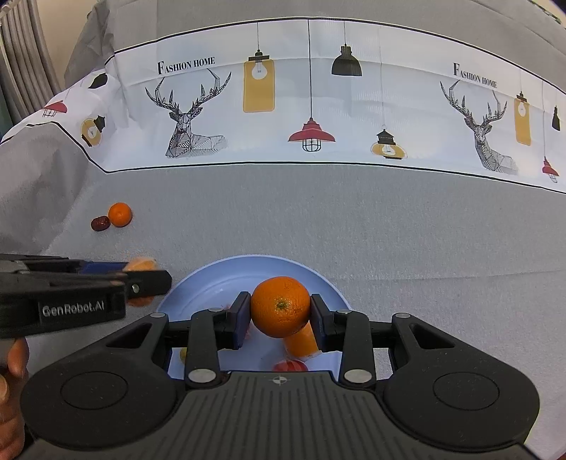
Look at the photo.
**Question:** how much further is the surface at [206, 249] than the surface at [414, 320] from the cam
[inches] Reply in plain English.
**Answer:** Roughly 9.4 inches.

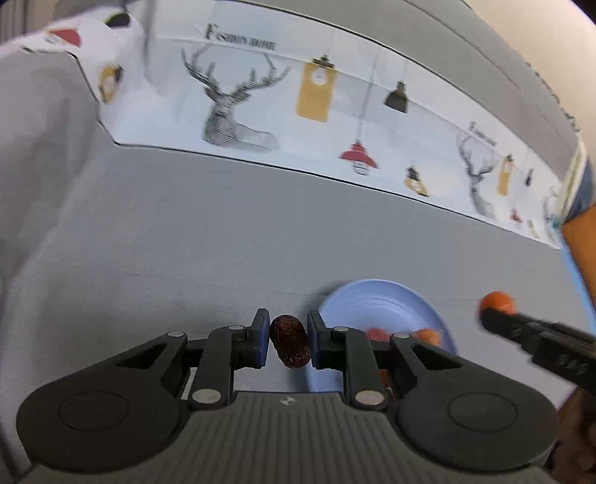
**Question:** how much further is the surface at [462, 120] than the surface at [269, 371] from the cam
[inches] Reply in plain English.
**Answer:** Roughly 10.9 inches.

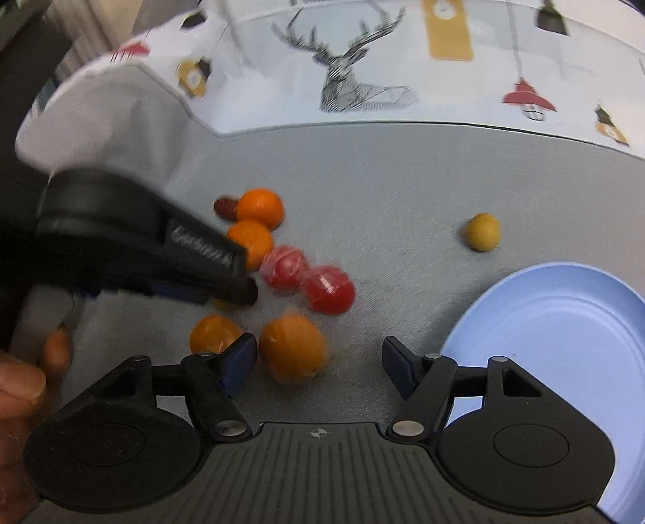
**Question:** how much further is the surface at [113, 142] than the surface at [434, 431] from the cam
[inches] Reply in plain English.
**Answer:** Roughly 6.9 inches.

